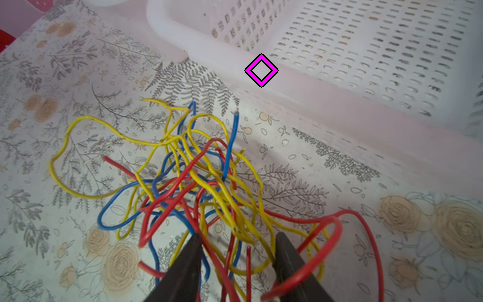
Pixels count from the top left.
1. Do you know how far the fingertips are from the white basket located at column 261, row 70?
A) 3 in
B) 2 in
A
